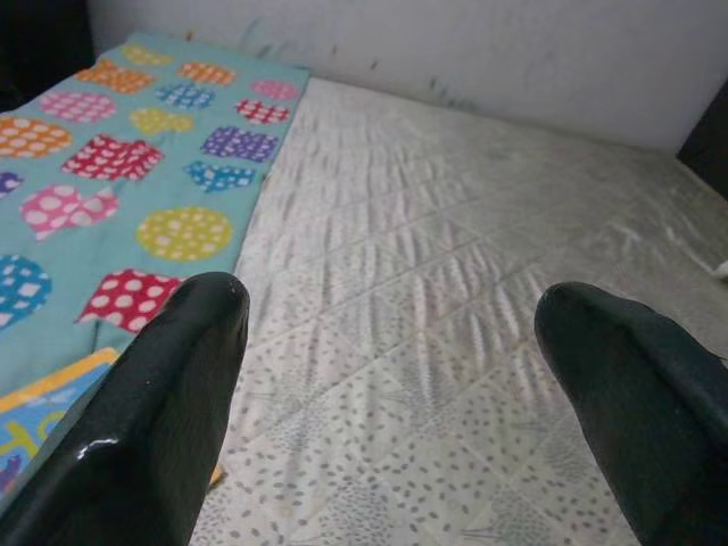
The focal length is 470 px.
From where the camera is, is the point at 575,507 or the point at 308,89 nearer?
the point at 575,507

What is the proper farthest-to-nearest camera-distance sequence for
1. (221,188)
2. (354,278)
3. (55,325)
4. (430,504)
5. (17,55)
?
(17,55)
(221,188)
(354,278)
(55,325)
(430,504)

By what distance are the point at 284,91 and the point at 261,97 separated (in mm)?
84

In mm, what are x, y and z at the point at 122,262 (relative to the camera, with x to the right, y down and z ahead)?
(-312, -15, 579)

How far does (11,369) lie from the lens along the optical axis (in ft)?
1.41

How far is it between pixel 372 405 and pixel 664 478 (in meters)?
0.45

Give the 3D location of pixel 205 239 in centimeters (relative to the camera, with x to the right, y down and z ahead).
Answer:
(-23.1, -4.9, 64.8)

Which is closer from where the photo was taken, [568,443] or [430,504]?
[430,504]

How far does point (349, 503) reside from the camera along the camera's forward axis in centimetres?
41.4

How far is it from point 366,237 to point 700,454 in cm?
69.1

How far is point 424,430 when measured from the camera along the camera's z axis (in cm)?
48.8

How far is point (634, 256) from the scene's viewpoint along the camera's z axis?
0.91m

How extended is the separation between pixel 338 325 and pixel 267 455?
18.7cm

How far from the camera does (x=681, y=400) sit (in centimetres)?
6.2

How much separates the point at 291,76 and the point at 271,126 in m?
0.33

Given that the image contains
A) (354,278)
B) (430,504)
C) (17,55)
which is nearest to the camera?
(430,504)

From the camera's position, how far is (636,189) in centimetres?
119.3

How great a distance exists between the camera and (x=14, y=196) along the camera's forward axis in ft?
2.07

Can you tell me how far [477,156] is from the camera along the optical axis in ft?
3.68

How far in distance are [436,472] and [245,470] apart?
0.599 feet

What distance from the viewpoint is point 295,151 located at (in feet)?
3.02

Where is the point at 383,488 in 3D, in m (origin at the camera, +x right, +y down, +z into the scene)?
(0.013, 0.200, 0.431)
